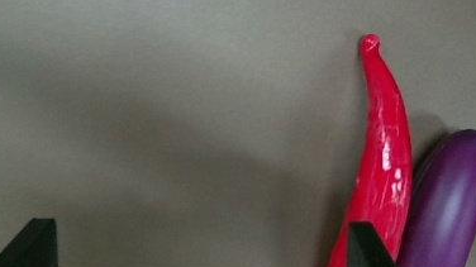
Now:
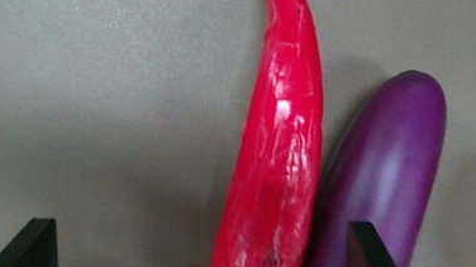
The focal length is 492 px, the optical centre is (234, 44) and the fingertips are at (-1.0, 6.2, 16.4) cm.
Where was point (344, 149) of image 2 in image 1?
[420, 189]
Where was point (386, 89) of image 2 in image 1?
[451, 143]
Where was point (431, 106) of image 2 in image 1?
out of view
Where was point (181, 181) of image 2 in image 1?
[302, 209]
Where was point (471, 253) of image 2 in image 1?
out of view
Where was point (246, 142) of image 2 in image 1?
[358, 192]
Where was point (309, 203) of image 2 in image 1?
[401, 232]
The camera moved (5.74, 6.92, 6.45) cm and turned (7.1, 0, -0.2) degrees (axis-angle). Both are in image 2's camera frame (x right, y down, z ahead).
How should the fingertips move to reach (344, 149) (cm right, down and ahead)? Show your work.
Match in image 1: (420, 189)
Lens distortion: small
Corrected for the turn = (420, 189) rotated by (-7.1, 0, 0.2) degrees = (428, 259)
Shift in y = 259 - 149 = 110 px
Pixels from centre = 259 - 44 = 215 px
Depth = (focal length * move down - pixels from centre * move ahead) / shift = (492 * 6.92 - 215 * 6.45) / 110 = (3404.64 - 1386.75) / 110 = 2017.89 / 110 = 18.3 cm
Right of the camera = (x - centre x) * depth / focal length = (344 - 234) * 18.3 / 492 = 4.1 cm
Down from the camera = (y - centre y) * depth / focal length = (149 - 44) * 18.3 / 492 = 3.9 cm
Offset = (right, down, depth) - fingertips = (4.1, 3.9, 18.3) - (-1.0, 6.2, 16.4) = (5.1, -2.3, 1.9) cm
Would closing now pinch that exact spot? no
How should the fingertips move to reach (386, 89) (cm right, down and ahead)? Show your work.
Match in image 1: (451, 143)
Lens distortion: small
Corrected for the turn = (451, 143) rotated by (-7.1, 0, 0.2) degrees = (458, 209)
Shift in y = 209 - 89 = 120 px
Pixels from centre = 209 - 44 = 165 px
Depth = (focal length * move down - pixels from centre * move ahead) / shift = (492 * 6.92 - 165 * 6.45) / 120 = (3404.64 - 1064.25) / 120 = 2340.39 / 120 = 19.5 cm
Right of the camera = (x - centre x) * depth / focal length = (386 - 234) * 19.5 / 492 = 6.0 cm
Down from the camera = (y - centre y) * depth / focal length = (89 - 44) * 19.5 / 492 = 1.8 cm
Offset = (right, down, depth) - fingertips = (6.0, 1.8, 19.5) - (-1.0, 6.2, 16.4) = (7.0, -4.4, 3.1) cm
Would closing now pinch that exact spot? no
